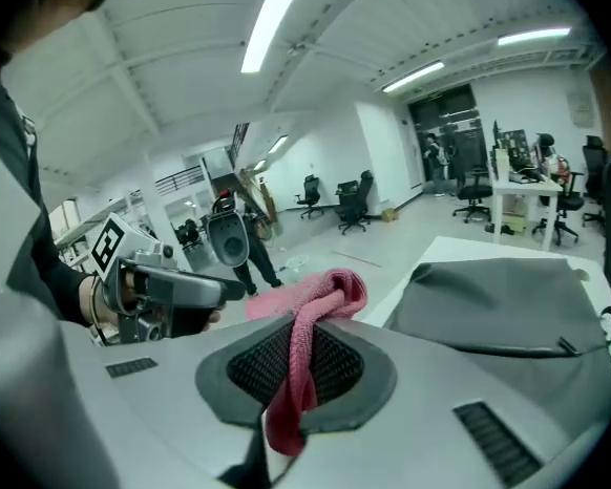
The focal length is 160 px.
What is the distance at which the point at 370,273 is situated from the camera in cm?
176.1

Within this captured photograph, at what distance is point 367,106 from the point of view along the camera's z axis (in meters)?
2.54

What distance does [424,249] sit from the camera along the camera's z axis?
178.2cm

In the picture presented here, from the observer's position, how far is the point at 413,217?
2.74 metres

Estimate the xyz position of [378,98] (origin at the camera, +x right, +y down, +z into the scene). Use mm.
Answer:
(1723, -3340, 2658)

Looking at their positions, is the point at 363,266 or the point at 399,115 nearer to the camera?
the point at 363,266

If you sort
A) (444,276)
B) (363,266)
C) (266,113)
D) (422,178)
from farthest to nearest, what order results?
(422,178) → (266,113) → (363,266) → (444,276)

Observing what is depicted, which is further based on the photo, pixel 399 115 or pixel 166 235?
pixel 399 115

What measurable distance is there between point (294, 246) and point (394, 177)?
2.70 metres

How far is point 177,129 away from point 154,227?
175.1cm

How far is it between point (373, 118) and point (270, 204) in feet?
12.21

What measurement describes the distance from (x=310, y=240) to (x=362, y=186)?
1.54m

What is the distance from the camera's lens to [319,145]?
3.60 m

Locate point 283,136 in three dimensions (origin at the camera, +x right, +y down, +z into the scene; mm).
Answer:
(-586, -3004, 3871)

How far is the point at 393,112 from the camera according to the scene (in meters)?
2.97

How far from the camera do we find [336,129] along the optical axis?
9.803 ft

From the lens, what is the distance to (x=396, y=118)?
3045mm

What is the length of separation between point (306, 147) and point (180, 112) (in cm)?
319.1

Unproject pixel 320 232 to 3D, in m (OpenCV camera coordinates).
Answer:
(0.345, -0.273, 3.584)

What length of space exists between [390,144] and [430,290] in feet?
13.17

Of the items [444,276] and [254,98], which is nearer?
[444,276]

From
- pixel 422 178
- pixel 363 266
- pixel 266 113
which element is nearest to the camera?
pixel 363 266

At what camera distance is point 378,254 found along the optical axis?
2052mm
